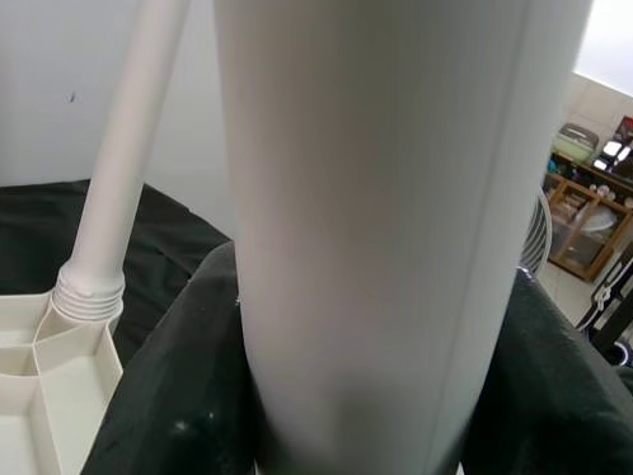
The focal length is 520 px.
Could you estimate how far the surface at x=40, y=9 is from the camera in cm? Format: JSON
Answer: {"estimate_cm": 48.2}
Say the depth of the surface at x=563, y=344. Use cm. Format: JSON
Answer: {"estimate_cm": 6.3}
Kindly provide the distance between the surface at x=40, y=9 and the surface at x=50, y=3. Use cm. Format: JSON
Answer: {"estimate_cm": 1.2}
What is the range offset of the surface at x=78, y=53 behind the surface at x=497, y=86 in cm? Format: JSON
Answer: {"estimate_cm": 47.9}
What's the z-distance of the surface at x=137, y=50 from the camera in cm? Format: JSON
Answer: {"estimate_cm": 31.1}
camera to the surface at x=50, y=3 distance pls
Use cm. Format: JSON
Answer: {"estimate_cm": 48.4}
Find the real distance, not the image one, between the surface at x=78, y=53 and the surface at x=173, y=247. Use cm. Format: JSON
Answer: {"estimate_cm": 24.5}
